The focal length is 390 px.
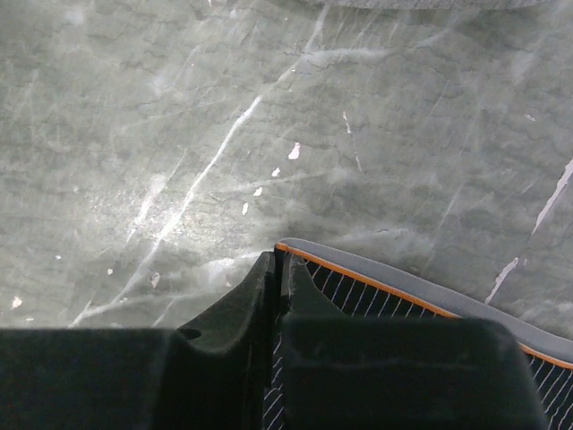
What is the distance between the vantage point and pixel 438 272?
161 mm

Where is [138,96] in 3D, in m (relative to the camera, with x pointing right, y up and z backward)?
(-0.056, 0.045, -0.147)

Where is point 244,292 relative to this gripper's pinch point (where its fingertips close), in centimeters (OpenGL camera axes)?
(-1.0, -0.3, 4.6)

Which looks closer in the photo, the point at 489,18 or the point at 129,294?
the point at 489,18

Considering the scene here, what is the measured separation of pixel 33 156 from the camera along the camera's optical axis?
157mm

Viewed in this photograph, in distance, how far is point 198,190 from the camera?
0.515 ft

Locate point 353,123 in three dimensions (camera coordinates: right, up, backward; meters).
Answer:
(0.025, 0.034, -0.145)

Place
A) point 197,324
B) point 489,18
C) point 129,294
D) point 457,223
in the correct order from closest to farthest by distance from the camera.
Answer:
point 197,324 < point 489,18 < point 457,223 < point 129,294

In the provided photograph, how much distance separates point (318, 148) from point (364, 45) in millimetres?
40

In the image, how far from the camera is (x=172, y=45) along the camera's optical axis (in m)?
0.141

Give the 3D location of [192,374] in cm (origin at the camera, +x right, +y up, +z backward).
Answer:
(-0.9, -1.6, -3.9)

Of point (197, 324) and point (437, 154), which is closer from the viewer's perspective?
point (197, 324)

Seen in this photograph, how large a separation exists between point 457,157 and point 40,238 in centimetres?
17.5

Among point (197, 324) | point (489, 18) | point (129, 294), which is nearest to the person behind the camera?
point (197, 324)

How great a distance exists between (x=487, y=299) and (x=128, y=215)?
0.511ft

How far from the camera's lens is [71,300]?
0.178m

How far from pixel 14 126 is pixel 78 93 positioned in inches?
1.20

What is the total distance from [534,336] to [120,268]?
18.4cm

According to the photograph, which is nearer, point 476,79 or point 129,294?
point 476,79

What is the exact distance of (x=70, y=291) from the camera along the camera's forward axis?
17.6 cm

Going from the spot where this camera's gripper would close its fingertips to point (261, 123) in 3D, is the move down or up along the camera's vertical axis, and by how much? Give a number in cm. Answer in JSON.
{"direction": "up", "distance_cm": 5.3}

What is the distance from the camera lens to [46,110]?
151 mm

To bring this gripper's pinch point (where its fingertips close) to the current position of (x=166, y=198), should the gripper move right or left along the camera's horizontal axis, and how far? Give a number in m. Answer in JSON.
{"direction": "left", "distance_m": 0.048}

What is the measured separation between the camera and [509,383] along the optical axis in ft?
0.101

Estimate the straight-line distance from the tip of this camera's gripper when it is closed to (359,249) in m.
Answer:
0.033

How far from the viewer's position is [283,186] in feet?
0.506
